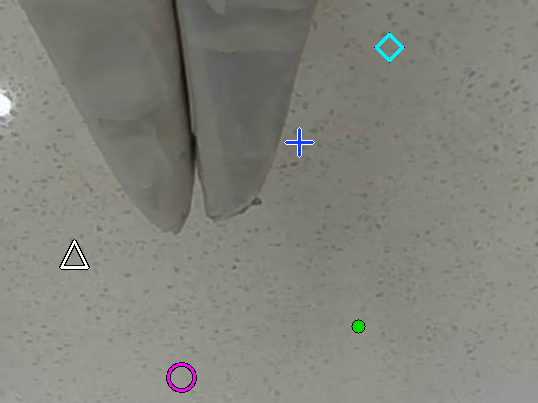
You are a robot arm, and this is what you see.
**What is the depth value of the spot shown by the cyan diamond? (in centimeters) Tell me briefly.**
Roughly 37.8 centimetres.

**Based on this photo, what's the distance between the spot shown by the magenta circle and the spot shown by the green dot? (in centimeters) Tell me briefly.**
Just about 13.0 centimetres.

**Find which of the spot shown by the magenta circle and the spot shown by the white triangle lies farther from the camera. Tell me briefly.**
Looks like the spot shown by the magenta circle.

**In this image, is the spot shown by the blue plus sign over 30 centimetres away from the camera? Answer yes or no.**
yes

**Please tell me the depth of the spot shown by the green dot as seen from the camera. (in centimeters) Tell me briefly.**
Roughly 54.4 centimetres from the viewpoint.

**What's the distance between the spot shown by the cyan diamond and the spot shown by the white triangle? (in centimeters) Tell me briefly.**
Estimated: 22.3 centimetres.

